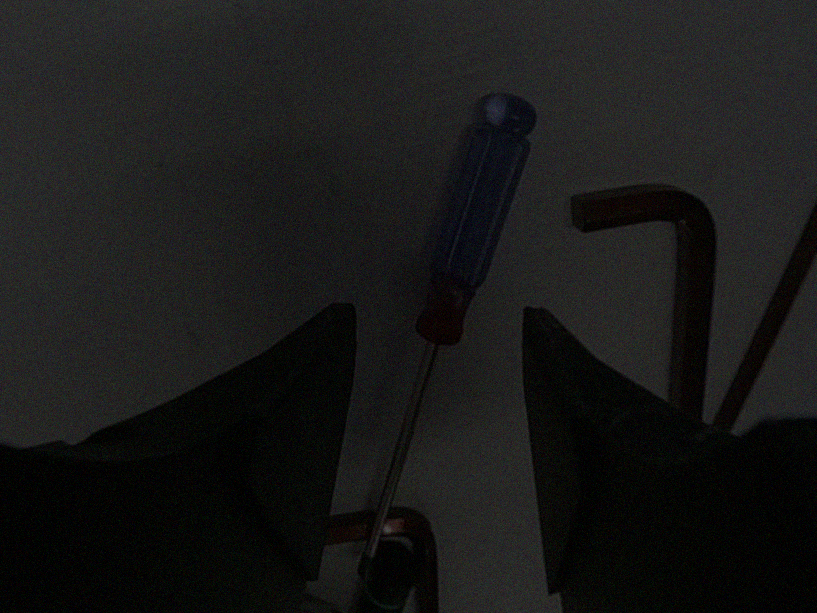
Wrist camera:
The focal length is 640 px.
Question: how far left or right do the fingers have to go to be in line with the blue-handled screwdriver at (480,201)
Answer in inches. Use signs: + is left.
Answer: -0.4

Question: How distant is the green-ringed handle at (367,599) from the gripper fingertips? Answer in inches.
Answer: 5.6

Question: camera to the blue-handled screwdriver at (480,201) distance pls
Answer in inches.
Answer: 7.1

